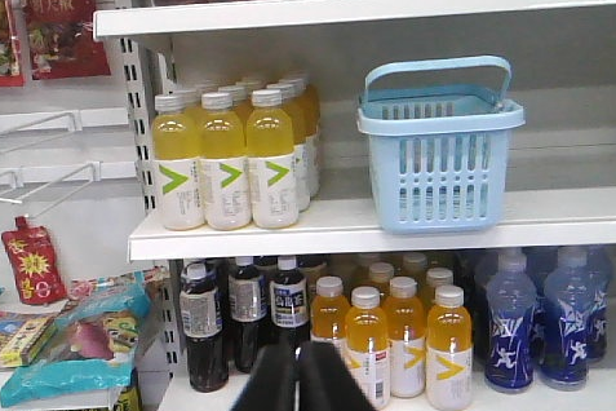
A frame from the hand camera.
Operator: Is the basket @ (437, 138) too wide to grasp if the fingers open to 4 inches? Yes or no?
Robot: yes
Operator: For the basket @ (437, 138) to end up horizontally centred in the image, which way sideways does it need to move?
Robot: left
